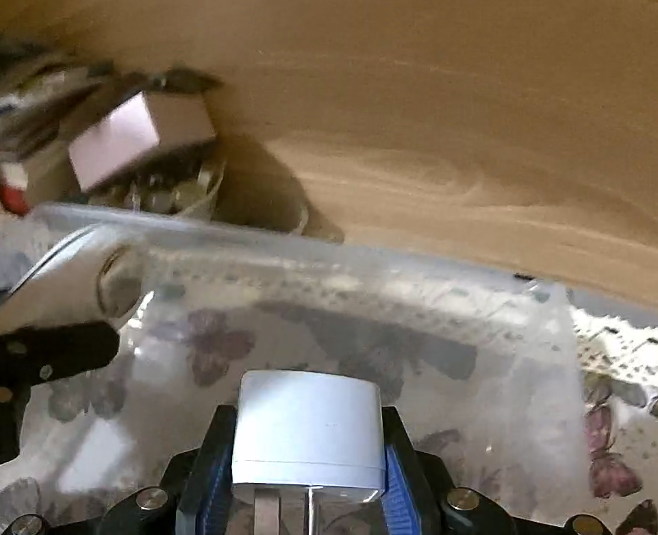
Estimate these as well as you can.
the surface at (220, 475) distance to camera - 8.2 centimetres
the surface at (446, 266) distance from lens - 23.4 centimetres
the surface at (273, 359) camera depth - 20.8 centimetres
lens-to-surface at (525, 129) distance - 23.1 centimetres
